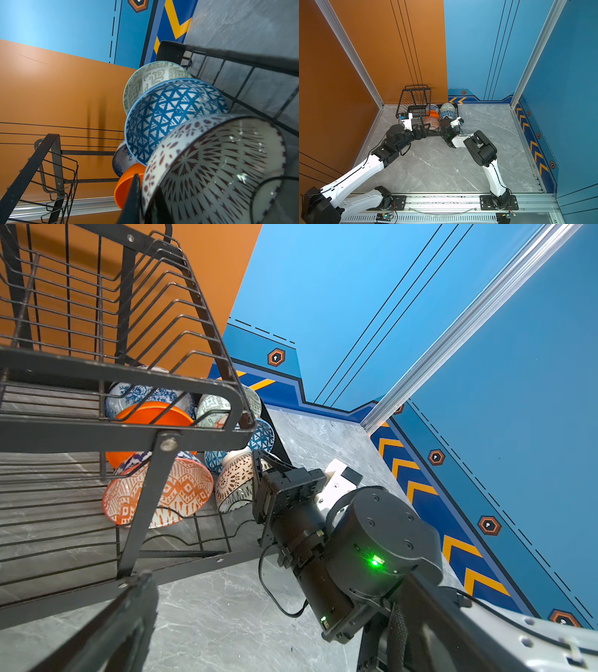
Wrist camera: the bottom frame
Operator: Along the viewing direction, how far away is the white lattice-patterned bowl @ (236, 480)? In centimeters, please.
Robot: around 32.0cm
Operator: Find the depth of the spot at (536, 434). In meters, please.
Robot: around 0.609m
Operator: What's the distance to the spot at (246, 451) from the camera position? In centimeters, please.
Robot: around 33.9cm
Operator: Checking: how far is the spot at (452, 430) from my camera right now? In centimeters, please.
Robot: around 73.5cm
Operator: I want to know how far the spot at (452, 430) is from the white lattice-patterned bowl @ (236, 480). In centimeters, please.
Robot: around 66.1cm
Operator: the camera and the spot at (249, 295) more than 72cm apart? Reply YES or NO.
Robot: NO
